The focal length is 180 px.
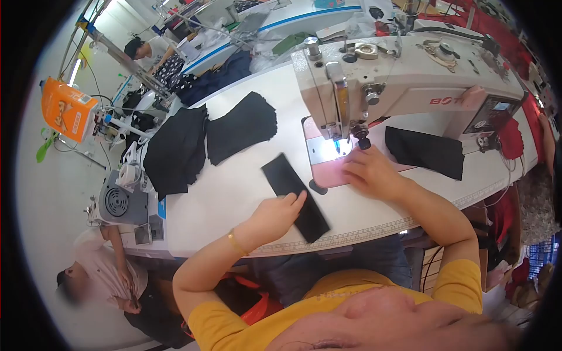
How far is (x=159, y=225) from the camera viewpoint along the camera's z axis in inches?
19.80

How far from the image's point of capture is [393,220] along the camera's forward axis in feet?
1.005

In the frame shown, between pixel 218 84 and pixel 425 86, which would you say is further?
pixel 218 84

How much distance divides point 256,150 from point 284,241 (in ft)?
0.738

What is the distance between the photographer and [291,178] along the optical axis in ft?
1.269

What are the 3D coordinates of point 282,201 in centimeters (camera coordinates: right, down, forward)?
(-1.7, 3.2, 31.1)

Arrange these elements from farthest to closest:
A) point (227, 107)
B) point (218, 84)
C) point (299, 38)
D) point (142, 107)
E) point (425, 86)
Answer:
1. point (142, 107)
2. point (218, 84)
3. point (299, 38)
4. point (227, 107)
5. point (425, 86)

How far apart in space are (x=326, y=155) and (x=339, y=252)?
37.2 centimetres

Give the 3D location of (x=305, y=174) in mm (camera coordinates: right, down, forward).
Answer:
(29, -19, 384)

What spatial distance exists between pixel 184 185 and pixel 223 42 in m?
0.750

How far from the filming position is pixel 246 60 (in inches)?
25.14

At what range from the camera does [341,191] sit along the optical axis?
0.350 metres

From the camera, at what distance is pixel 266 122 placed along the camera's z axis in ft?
1.456

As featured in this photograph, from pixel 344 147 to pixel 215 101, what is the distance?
1.526 ft

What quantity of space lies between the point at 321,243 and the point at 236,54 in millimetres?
849

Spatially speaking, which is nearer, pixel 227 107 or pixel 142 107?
pixel 227 107

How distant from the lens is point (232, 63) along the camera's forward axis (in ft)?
2.118

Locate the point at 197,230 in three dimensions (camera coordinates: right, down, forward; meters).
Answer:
(-0.259, 0.130, 0.431)

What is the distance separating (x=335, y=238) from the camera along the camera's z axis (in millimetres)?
337

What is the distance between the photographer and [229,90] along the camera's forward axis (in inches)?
21.23

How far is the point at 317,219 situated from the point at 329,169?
10.6 centimetres

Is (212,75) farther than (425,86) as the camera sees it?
Yes

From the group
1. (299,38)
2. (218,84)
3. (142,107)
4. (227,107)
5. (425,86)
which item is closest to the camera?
(425,86)
